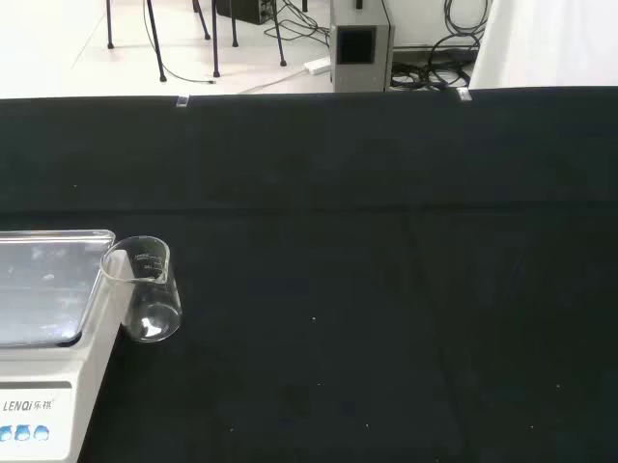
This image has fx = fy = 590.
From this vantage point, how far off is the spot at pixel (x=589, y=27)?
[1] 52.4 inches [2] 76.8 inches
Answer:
1
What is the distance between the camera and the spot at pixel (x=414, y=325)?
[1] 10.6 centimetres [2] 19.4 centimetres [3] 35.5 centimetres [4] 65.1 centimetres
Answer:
4
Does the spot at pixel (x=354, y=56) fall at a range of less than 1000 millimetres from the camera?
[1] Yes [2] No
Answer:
2
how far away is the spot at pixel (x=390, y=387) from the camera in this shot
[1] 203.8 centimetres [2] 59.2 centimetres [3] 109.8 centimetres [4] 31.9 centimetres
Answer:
2
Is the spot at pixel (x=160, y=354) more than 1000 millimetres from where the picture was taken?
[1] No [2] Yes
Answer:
1
